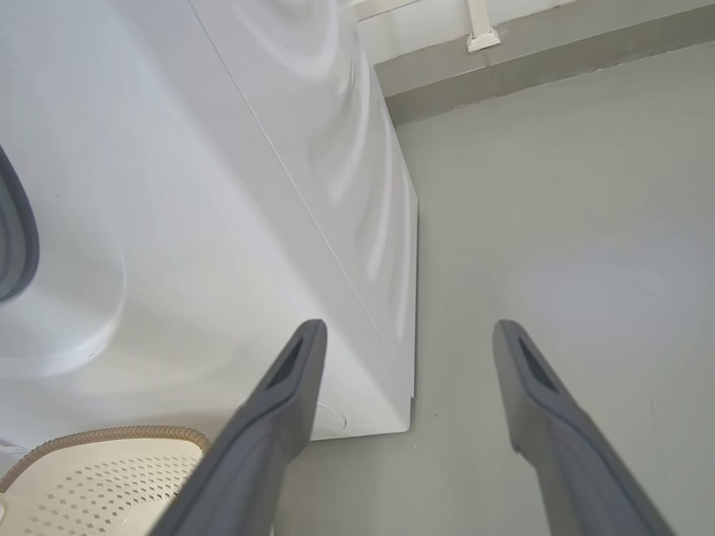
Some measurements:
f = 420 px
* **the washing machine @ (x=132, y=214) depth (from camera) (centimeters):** 23.9
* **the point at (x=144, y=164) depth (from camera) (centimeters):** 21.4
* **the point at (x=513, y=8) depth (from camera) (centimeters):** 90.4
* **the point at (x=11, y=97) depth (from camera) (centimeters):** 21.4
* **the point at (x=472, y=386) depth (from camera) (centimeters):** 44.9
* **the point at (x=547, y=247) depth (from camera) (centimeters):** 54.6
